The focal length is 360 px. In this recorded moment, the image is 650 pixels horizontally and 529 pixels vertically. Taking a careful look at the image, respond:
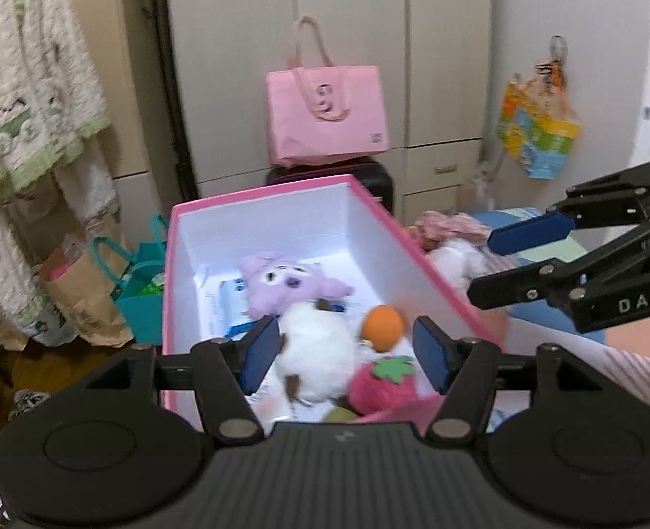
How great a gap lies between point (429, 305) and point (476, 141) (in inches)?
47.37

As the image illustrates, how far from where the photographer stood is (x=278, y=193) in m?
0.40

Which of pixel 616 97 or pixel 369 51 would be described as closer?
pixel 616 97

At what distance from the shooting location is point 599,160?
738mm

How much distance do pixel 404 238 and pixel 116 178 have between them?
111.8 centimetres

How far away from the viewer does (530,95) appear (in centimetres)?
83.8

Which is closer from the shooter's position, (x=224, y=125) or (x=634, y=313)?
(x=634, y=313)

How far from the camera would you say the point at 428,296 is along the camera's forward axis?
285mm

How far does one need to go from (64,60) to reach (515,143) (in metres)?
1.33

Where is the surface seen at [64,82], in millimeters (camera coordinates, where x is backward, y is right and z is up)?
(-701, -715, 469)

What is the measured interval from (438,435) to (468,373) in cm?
3.0

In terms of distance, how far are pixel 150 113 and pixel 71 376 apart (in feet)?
3.23

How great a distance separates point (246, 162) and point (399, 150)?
52.0 centimetres

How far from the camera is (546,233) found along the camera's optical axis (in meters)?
0.19

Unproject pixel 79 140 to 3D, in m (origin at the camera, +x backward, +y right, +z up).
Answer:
(-0.796, -0.689, 0.327)

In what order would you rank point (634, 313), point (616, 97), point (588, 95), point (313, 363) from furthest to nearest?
point (588, 95) → point (616, 97) → point (313, 363) → point (634, 313)

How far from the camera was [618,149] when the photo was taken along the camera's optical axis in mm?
662

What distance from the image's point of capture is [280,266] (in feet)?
1.21

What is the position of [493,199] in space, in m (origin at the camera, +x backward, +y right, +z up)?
(-1.260, 0.639, 0.238)

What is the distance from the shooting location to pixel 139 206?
115.2 centimetres

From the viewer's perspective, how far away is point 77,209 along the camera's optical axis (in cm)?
96.0

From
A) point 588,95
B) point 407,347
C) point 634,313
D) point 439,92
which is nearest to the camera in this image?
point 634,313

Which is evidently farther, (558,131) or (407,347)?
(558,131)
